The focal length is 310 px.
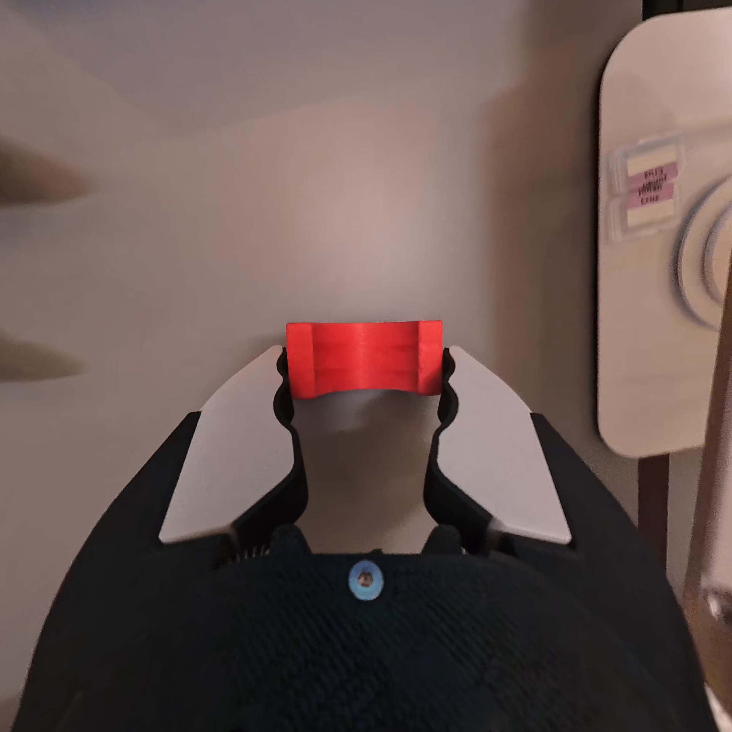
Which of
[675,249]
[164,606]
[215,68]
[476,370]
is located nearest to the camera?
[164,606]

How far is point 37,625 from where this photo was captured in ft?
0.61

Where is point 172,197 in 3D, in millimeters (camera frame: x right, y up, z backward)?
(-92, 80, -146)

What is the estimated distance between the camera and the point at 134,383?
162mm

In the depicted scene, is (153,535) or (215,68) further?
(215,68)

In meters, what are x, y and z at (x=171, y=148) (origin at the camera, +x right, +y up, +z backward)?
(-0.090, 0.100, -0.142)

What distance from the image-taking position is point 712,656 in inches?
4.09

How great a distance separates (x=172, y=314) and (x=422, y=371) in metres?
0.13

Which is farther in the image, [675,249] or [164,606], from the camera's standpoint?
[675,249]

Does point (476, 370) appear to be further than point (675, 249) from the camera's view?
No

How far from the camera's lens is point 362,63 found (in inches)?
5.57

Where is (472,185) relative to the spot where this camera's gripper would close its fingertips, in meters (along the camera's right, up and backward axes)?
(0.054, 0.084, -0.011)

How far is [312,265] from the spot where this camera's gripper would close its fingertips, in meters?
0.05

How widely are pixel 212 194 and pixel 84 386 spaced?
11.9 cm

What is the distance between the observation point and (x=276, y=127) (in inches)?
5.66

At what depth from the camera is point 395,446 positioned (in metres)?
0.18

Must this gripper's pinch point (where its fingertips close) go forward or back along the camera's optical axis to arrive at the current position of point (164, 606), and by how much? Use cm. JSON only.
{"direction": "back", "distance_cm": 9.5}

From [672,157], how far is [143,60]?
0.25m

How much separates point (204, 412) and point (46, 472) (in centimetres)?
15.5

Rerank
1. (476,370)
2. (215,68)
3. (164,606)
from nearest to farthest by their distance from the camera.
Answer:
(164,606) → (476,370) → (215,68)

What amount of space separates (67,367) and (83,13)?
0.509ft

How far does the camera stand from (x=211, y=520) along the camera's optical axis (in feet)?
0.20

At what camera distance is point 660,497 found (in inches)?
8.02

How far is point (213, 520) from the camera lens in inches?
2.45

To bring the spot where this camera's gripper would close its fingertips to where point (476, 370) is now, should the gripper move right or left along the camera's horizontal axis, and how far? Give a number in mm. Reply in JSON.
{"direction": "right", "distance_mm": 39}

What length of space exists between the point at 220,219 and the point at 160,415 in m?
0.11

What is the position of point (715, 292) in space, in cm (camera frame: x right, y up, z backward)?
(18.9, 4.0, -16.6)
